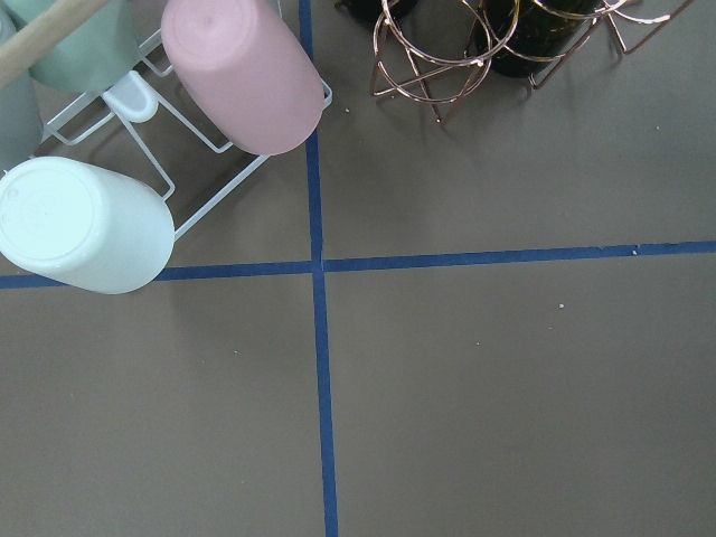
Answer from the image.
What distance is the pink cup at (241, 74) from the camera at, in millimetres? roughly 270 millimetres
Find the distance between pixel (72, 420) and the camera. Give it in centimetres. roughly 39.5 centimetres
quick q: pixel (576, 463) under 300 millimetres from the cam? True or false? false
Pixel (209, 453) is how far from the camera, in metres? roughly 0.400 metres
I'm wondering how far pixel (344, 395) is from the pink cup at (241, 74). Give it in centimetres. roughly 24.9 centimetres
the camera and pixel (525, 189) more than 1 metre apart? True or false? false
